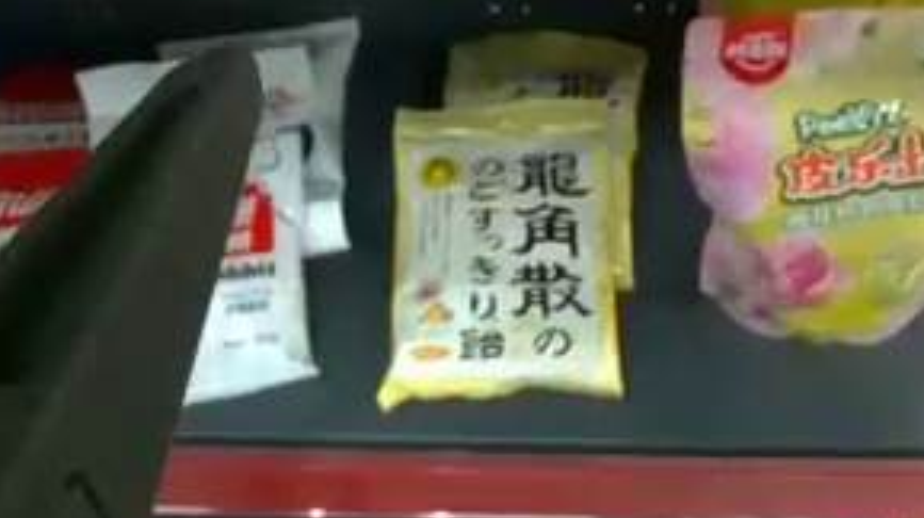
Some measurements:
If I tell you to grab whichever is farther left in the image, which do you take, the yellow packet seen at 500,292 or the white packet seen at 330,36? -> the white packet
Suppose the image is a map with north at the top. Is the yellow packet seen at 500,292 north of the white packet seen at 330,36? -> no
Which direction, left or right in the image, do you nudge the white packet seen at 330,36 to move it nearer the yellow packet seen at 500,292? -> right
